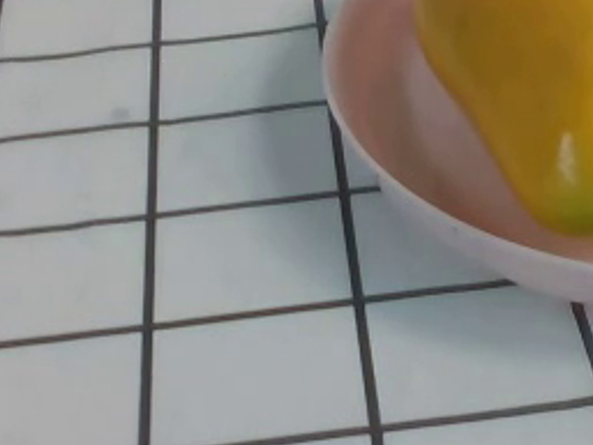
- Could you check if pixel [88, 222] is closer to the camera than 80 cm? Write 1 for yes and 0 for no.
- 1
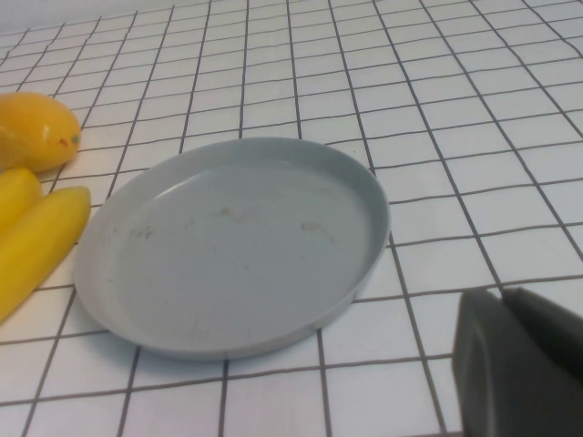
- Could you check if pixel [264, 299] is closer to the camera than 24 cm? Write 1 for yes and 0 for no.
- 0
